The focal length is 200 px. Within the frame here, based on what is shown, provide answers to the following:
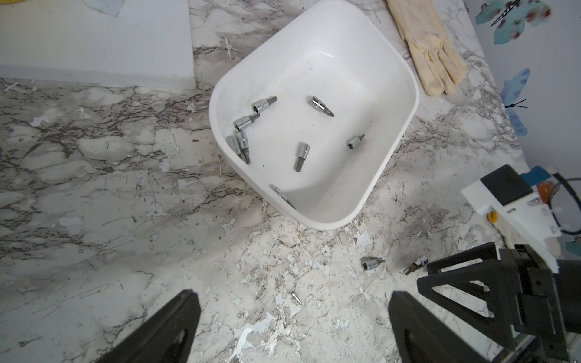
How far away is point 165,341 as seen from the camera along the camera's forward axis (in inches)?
2.90

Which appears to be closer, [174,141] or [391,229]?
[174,141]

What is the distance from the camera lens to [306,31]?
26.7 cm

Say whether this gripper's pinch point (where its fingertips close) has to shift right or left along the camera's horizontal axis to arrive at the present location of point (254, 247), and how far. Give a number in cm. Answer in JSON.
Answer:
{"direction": "left", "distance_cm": 4.1}

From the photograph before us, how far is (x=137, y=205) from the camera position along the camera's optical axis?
0.614ft

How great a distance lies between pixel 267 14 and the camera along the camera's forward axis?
11.25 inches

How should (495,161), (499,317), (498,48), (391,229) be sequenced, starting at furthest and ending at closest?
(498,48) > (495,161) > (391,229) > (499,317)

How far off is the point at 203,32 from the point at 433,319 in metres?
0.321

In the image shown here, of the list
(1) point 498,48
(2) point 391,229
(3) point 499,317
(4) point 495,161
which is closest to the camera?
(3) point 499,317

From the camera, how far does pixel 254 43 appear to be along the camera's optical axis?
26.9 centimetres

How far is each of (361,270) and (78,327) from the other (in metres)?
0.270

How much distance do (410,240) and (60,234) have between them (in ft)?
1.244

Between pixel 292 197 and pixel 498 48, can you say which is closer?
pixel 292 197

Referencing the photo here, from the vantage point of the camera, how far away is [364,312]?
243mm

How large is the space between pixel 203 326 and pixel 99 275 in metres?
0.096

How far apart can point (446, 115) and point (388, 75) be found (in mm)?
192

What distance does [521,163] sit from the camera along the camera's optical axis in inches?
17.26

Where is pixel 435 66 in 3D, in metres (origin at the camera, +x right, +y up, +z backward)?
(0.268, 0.209, -0.381)

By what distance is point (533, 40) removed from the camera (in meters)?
0.443

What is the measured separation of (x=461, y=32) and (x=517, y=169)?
31.2 centimetres

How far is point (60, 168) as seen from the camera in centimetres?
17.4

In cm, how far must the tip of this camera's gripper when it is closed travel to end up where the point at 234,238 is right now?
13.0

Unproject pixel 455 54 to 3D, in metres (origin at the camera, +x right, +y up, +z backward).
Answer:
(0.327, 0.246, -0.407)

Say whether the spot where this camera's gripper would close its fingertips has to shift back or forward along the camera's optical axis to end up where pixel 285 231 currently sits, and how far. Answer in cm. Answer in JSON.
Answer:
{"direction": "forward", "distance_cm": 13.6}

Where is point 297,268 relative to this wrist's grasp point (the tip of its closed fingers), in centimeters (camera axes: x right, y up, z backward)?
(0.5, -3.6, -13.2)

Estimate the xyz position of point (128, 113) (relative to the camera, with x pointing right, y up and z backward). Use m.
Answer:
(-0.162, 0.066, -0.200)

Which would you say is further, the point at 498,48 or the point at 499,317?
the point at 498,48
